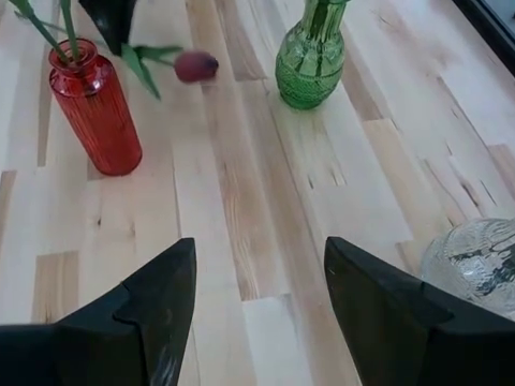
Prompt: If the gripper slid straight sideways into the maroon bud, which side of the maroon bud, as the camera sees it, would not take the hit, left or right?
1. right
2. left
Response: 2. left

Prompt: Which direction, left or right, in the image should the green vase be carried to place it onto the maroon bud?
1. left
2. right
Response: 1. left

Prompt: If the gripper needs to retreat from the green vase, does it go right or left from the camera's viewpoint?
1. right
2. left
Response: 2. left

